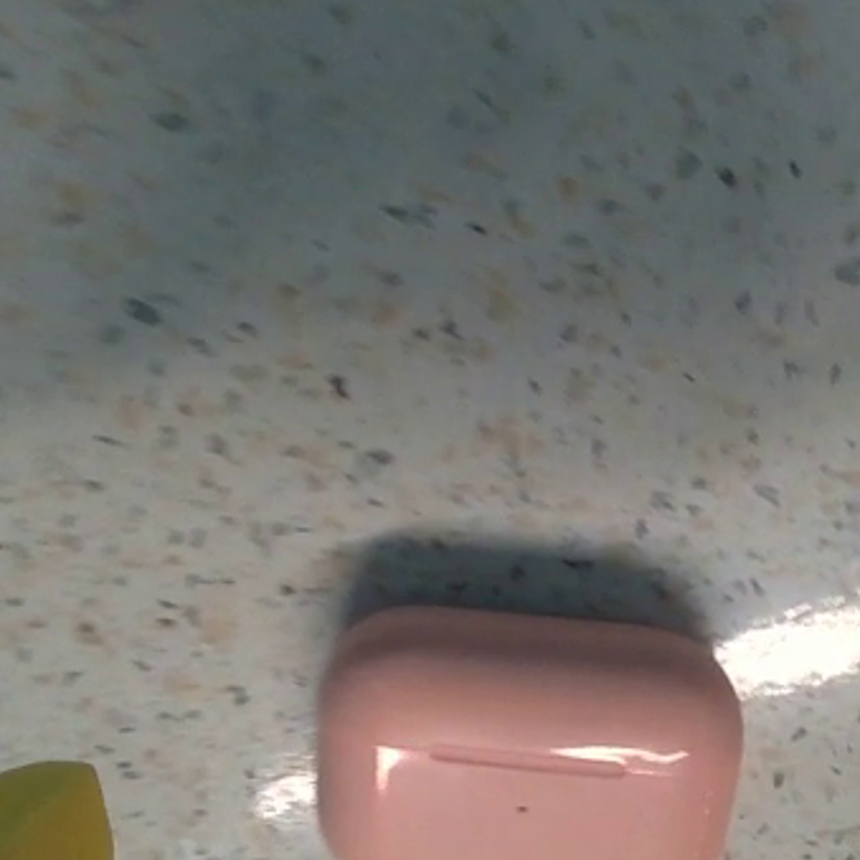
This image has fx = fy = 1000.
Operator: Determine the axial distance between the fingertips and the coral charging case at pixel [511, 762]. (Unit: centimetres)
Robot: 3.2
Operator: What lateral offset separates the coral charging case at pixel [511, 762] from the gripper's fingertips in centimetres? Positive means left.
Robot: -0.4
